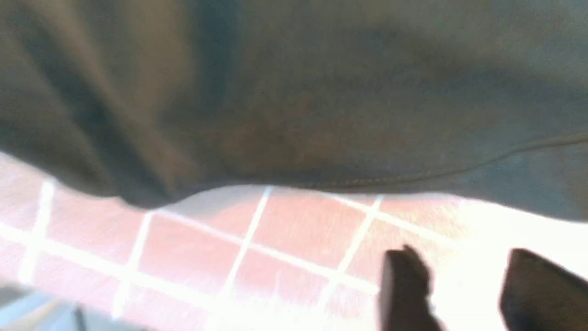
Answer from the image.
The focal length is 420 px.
Input: What's the range from the camera to the point at <121, 26>? [mm] Use a full sentence.
Output: Looking through the camera, the point at <121, 26> is about 160mm away.
Input: Check which of the point at <57, 240> and the point at <246, 37> is farther from the camera. Use a full sentence.
Output: From the camera's viewpoint, the farther of the point at <57, 240> and the point at <246, 37> is the point at <57, 240>.
Input: Looking at this photo, what's the depth of the point at <105, 77>? [mm] Use a full sentence.
Output: The point at <105, 77> has a depth from the camera of 168mm.
Input: Say the depth of the point at <119, 100>. [mm] Use a full sentence.
Output: The photo places the point at <119, 100> at a depth of 171mm.
Input: What's the distance between the point at <239, 78> and the point at <105, 77>? [mm] Use a full sentence.
Output: As the crow flies, the point at <239, 78> to the point at <105, 77> is 53mm.
Input: Camera distance of the point at <81, 104>? [mm] Use a full sentence.
Output: As far as I can tell, the point at <81, 104> is 173mm from the camera.
Input: Range to the point at <239, 78>? [mm] Use a full sentence.
Output: The camera sees the point at <239, 78> at a depth of 168mm.
